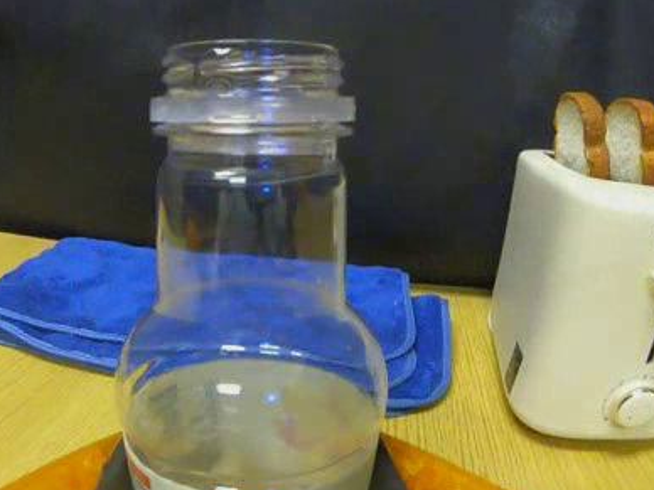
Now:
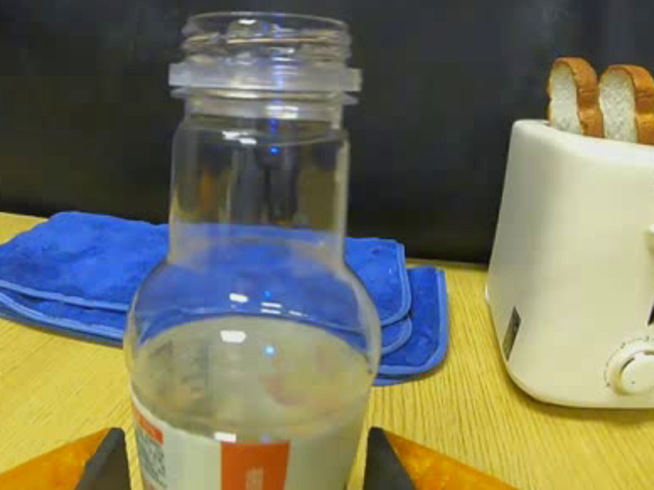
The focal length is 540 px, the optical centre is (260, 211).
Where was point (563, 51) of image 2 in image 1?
[570, 81]
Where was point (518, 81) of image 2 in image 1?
[523, 108]
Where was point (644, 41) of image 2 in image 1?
[651, 67]
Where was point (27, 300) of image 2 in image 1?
[37, 331]
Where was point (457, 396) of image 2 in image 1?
[460, 426]
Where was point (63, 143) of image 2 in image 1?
[69, 167]
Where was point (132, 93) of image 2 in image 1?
[138, 118]
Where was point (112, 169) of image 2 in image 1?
[120, 190]
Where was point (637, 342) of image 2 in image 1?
[636, 380]
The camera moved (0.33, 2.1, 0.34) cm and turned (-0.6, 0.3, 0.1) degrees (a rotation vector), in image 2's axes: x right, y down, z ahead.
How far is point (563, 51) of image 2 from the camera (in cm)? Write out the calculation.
Match in image 1: (570, 81)
Lens distortion: too large to triangulate
Estimated depth ≈ 36.7 cm
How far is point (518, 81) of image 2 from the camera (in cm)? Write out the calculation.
Match in image 1: (523, 108)
Lens distortion: too large to triangulate
Estimated depth ≈ 38.8 cm
